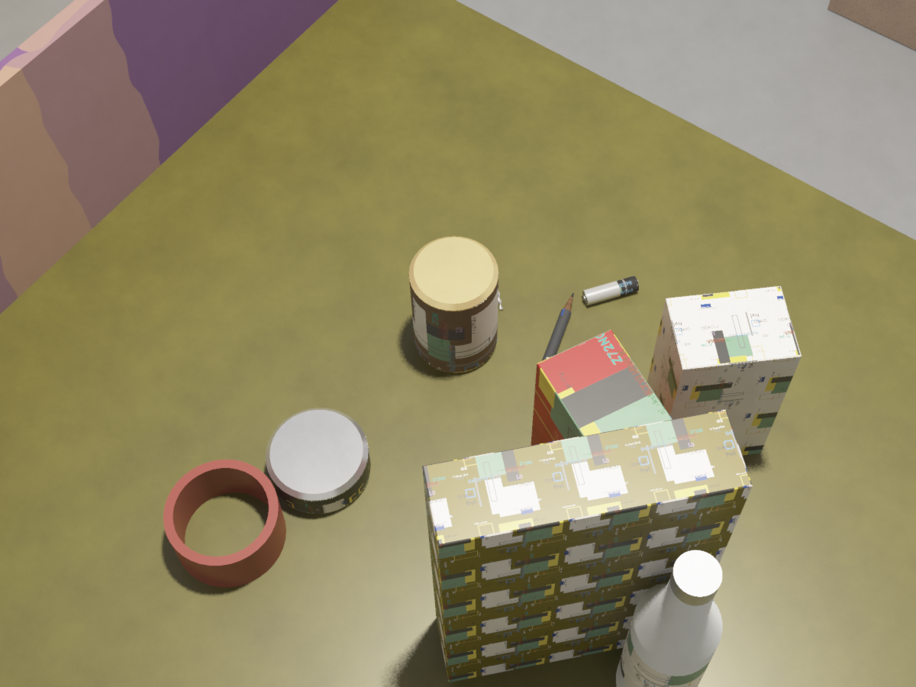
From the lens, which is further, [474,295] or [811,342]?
[811,342]

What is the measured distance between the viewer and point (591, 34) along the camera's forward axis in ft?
7.525

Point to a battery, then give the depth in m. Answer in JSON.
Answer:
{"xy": [610, 290], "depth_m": 1.162}

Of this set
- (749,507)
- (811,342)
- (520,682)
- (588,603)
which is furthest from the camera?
(811,342)

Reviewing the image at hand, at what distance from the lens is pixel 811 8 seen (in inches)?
91.28

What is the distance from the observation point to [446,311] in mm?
1046

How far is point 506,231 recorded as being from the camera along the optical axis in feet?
3.984

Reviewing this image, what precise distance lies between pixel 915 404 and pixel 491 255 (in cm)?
39.1

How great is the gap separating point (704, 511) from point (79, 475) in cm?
56.0

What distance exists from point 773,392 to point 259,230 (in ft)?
1.667

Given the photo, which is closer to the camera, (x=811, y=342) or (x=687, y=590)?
(x=687, y=590)

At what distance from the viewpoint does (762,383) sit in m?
0.981

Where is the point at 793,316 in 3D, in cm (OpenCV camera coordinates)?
(30.2, -2.4, 116.1)

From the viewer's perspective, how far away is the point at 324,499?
1.043 metres

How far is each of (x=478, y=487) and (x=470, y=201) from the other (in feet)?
1.673

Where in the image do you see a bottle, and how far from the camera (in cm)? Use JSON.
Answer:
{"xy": [674, 627], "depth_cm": 83.7}

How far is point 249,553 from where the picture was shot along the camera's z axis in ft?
3.286

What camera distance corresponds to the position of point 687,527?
2.655 ft

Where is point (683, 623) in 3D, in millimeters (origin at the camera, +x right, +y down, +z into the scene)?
(145, 180, 829)
